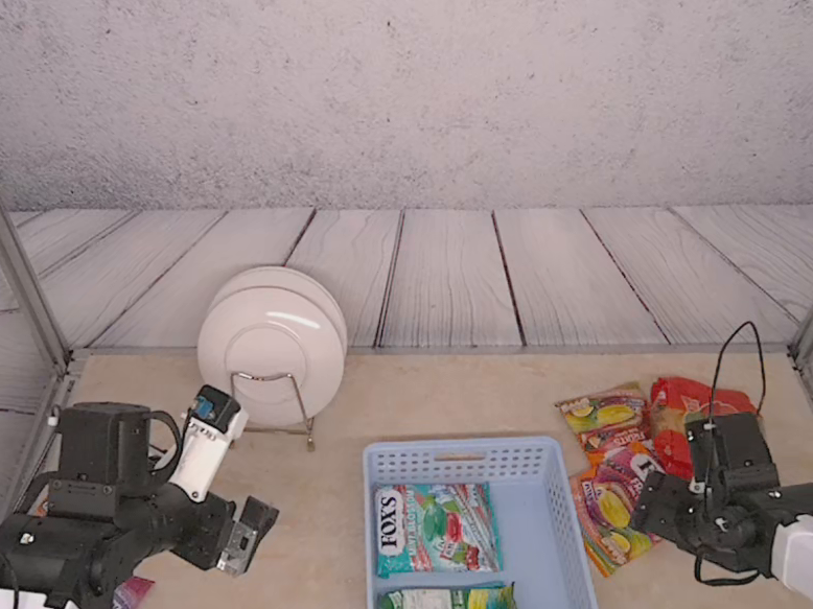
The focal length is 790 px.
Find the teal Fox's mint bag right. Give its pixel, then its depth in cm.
(437, 525), 100.3 cm
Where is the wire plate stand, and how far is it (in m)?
(308, 428), 1.106 m
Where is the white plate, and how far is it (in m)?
(274, 337), 1.029 m
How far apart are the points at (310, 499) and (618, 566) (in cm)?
40.6
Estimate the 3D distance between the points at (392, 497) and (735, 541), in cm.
47.0
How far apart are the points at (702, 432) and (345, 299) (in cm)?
61.5
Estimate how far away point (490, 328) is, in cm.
124.0
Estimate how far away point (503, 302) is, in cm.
120.0
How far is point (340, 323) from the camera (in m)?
1.070
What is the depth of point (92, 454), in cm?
55.6
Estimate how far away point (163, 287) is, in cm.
117.9
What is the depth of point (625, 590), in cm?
96.6
